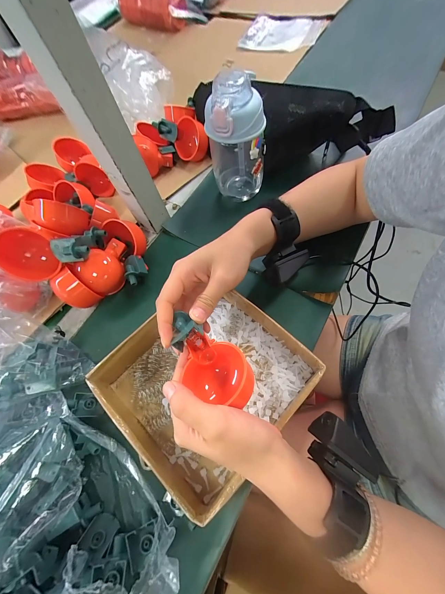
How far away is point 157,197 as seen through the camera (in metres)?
0.375

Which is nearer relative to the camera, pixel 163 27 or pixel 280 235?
pixel 280 235

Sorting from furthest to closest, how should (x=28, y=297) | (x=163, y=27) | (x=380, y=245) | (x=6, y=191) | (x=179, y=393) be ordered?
(x=163, y=27) > (x=6, y=191) > (x=380, y=245) > (x=28, y=297) > (x=179, y=393)

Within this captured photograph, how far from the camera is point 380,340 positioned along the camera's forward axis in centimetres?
36.8

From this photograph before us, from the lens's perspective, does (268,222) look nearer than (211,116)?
Yes

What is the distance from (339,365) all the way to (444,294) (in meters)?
0.254

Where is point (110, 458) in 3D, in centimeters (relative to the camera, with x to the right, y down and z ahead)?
(-12.7, 18.7, 24.8)

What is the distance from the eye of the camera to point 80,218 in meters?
0.344

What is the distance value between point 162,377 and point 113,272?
168 mm

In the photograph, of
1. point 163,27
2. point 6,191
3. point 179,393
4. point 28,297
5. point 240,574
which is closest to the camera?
point 179,393

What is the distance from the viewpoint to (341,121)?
356mm

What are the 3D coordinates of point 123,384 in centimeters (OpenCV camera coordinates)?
(-12.2, 11.4, 28.1)

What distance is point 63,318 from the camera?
1.181 ft

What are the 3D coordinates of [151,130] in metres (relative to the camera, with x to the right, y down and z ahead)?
(-0.124, -0.293, 0.451)

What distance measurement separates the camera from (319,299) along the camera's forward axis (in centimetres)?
30.5

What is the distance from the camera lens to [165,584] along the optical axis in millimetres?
159

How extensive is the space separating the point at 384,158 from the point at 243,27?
0.853m

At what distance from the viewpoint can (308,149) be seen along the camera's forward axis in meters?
0.428

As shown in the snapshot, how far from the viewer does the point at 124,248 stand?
0.359 m

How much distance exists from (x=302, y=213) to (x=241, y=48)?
28.08 inches

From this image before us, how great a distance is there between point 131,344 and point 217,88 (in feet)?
1.052

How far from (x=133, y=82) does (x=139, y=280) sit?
387 millimetres

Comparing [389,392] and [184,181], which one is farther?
[184,181]
